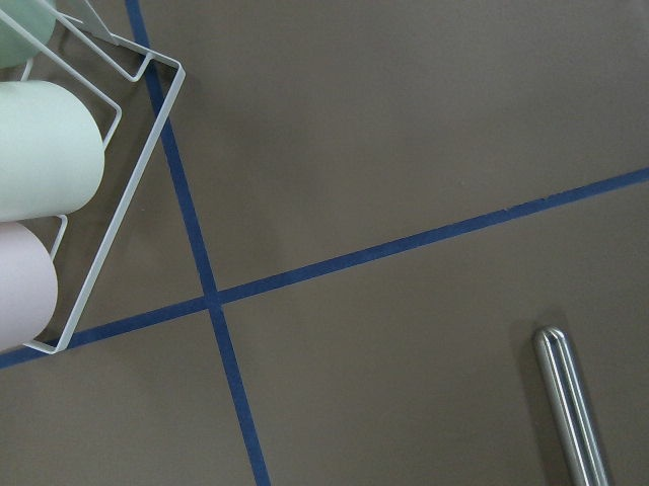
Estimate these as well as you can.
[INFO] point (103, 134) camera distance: 14 in
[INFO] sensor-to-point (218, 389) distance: 14 in
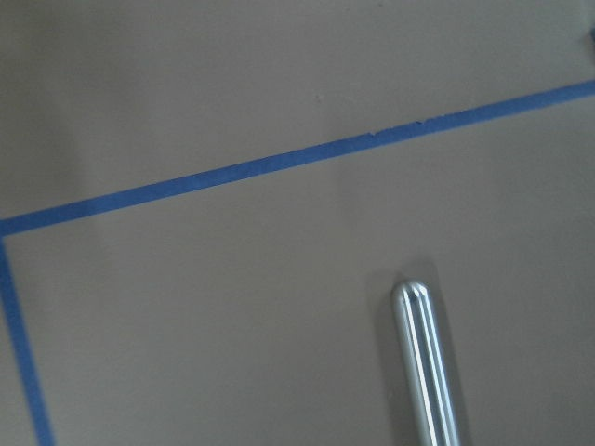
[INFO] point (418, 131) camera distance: 11 in
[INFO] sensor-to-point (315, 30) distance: 10 in
